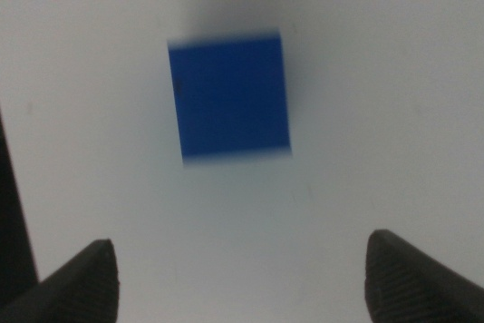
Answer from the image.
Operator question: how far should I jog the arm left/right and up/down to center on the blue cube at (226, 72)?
Move 0.7 cm left and 4.1 cm up.
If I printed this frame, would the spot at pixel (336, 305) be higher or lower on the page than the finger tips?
In the frame, the spot at pixel (336, 305) appears lower than the finger tips.
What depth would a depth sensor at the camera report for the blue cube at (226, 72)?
Depth: 18.2 cm.
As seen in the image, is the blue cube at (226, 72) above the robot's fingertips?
Yes.
